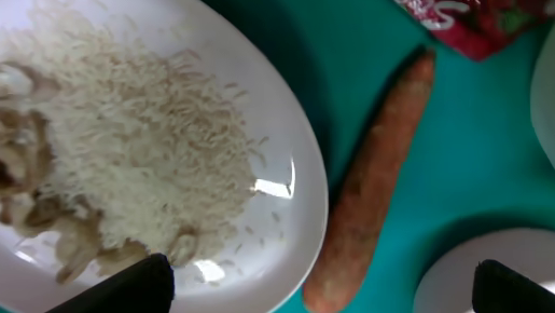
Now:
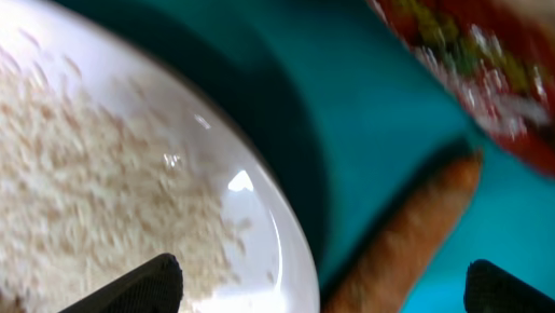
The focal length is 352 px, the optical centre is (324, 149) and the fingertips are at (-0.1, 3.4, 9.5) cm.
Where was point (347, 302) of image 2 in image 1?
[349, 189]
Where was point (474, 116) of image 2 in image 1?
[422, 22]
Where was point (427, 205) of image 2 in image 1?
[399, 98]
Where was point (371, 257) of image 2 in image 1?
[364, 148]
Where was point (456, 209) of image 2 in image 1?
[421, 97]
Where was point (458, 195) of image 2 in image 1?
[420, 85]
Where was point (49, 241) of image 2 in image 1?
[122, 158]
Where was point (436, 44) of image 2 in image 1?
out of view
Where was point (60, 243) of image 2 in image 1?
[130, 160]
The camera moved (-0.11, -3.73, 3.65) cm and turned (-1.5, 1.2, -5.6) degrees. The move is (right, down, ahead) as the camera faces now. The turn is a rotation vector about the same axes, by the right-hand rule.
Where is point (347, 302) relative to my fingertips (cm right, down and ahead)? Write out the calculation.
Same point in image 1: (349, 189)
Lens distortion: small
Corrected for the turn = (349, 189) rotated by (1.5, -1.2, 5.6) degrees = (338, 182)
Shift in y = 182 - 302 = -120 px
Pixels from centre = 182 - 149 = 33 px
Depth = (focal length × move down - pixels from centre × move ahead) / shift = (352 × (-3.73) - 33 × 3.65) / (-120) = (-1312.96 - 120.45) / (-120) = -1433.41 / (-120) = 11.9 cm
Right of the camera = (x - centre x) × depth / focal length = (347 - 324) × 11.9 / 352 = 0.8 cm
Down from the camera = (y - centre y) × depth / focal length = (302 - 149) × 11.9 / 352 = 5.2 cm
Offset = (right, down, depth) - fingertips = (0.8, 5.2, 11.9) - (-0.1, 3.4, 9.5) = (0.9, 1.8, 2.4) cm
Between the fingers? no
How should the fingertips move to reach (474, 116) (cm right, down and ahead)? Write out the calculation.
Same point in image 1: (422, 22)
Lens distortion: small
Corrected for the turn = (422, 22) rotated by (1.5, -1.2, 5.6) degrees = (427, 22)
Shift in y = 22 - 116 = -94 px
Pixels from centre = 22 - 149 = -127 px
Depth = (focal length × move down - pixels from centre × move ahead) / shift = (352 × (-3.73) - (-127) × 3.65) / (-94) = (-1312.96 - (-463.55)) / (-94) = -849.41 / (-94) = 9.0 cm
Right of the camera = (x - centre x) × depth / focal length = (474 - 324) × 9.0 / 352 = 3.8 cm
Down from the camera = (y - centre y) × depth / focal length = (116 - 149) × 9.0 / 352 = -0.8 cm
Offset = (right, down, depth) - fingertips = (3.8, -0.8, 9.0) - (-0.1, 3.4, 9.5) = (3.9, -4.2, -0.5) cm
Between the fingers? no
